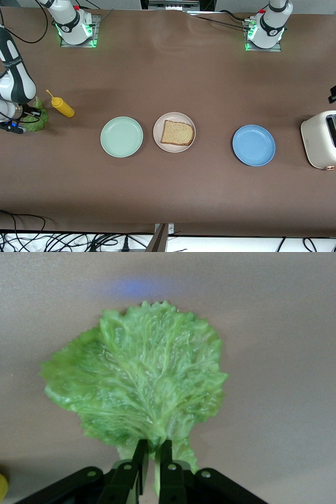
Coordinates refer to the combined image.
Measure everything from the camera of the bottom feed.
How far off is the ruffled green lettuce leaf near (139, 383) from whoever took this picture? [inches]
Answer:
5.4
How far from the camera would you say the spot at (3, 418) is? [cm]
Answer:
14.7
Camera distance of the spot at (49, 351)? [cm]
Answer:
13.0
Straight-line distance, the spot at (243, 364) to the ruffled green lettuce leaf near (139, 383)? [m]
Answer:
0.081
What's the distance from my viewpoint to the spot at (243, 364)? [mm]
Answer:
156
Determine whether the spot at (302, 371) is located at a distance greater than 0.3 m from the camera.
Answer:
nope
